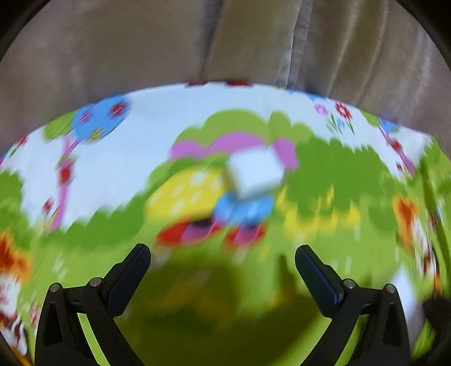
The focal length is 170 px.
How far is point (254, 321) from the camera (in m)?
0.097
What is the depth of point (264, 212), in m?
0.155
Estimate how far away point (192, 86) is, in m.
0.193
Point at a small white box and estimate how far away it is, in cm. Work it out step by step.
Pixel: (253, 171)
Endpoints: (231, 177), (281, 163)
Apparent size = √((281 - 231)² + (177 - 163)²) = 52 px
Actual size ≈ 4.5 cm
Distance = focal length · actual size / apparent size = 170 · 4.5 / 52 = 14.7 cm
